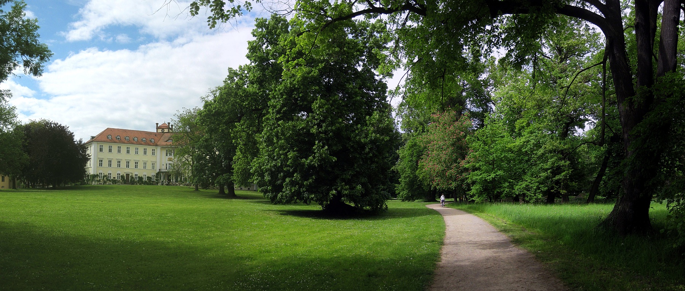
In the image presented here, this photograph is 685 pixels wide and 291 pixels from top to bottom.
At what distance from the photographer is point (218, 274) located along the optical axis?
9.04 m

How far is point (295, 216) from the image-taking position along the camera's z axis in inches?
926

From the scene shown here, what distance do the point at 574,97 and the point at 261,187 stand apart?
69.5 feet

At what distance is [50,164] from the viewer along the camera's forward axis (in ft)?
160

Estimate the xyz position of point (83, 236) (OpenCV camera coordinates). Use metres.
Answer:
(-8.79, 3.09, 13.23)

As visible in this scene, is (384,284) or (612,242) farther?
(612,242)

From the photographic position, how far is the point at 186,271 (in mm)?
9406

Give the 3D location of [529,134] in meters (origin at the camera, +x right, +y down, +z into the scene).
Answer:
(13.87, -0.82, 28.95)

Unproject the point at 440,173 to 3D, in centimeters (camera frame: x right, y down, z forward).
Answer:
(893, 254, 3575)

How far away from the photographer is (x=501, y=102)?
30.0 metres

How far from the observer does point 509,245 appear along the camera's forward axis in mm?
11352

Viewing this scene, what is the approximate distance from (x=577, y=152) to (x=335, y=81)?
1874 centimetres

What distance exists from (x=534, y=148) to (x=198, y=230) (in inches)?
933

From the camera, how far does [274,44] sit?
85.5 feet

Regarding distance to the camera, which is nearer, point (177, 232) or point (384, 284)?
point (384, 284)

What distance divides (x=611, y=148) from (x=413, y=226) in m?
12.0

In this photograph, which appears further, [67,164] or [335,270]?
[67,164]

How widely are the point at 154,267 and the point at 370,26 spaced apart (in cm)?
1935

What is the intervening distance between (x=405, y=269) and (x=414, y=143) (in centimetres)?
3635

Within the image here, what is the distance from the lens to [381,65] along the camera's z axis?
1400 centimetres

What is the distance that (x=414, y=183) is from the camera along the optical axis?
2023 inches

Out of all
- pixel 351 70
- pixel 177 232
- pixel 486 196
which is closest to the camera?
pixel 177 232

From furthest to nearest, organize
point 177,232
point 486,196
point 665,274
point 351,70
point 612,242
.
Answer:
1. point 486,196
2. point 351,70
3. point 177,232
4. point 612,242
5. point 665,274
